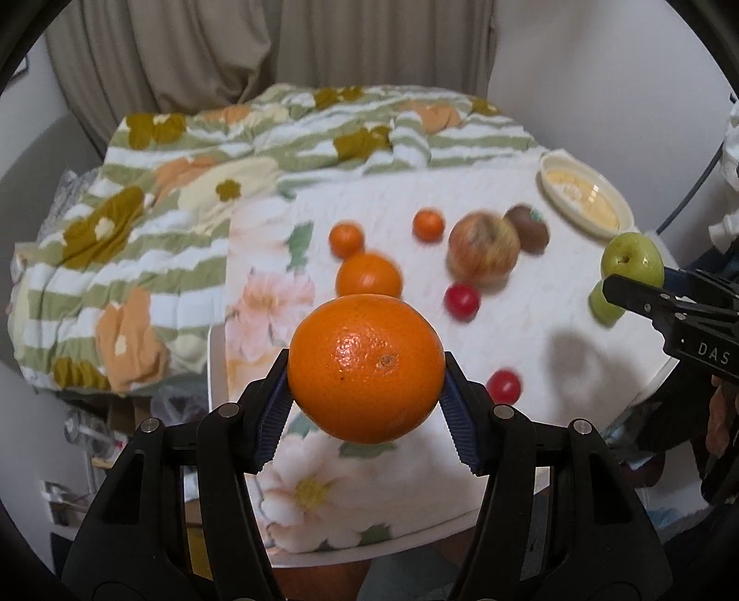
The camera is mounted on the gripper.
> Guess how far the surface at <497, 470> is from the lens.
About 2 inches.
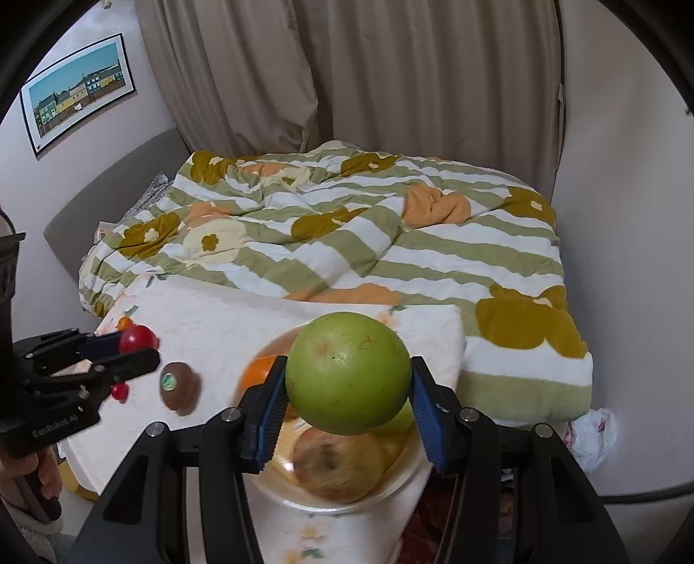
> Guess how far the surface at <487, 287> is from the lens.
About 20 inches.
